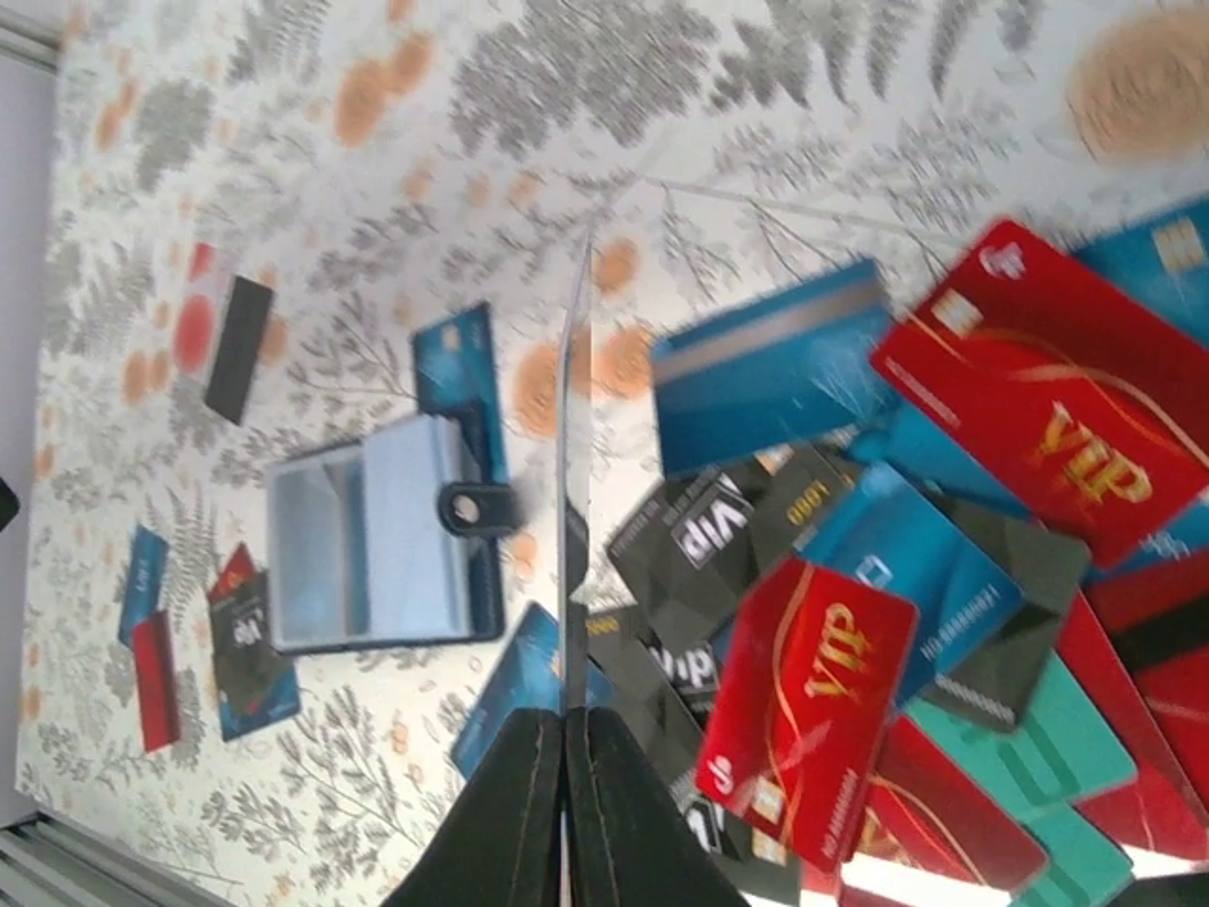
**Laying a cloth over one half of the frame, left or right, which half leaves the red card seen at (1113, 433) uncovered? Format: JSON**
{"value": "left"}

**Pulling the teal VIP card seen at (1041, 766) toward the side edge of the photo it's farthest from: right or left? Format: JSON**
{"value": "left"}

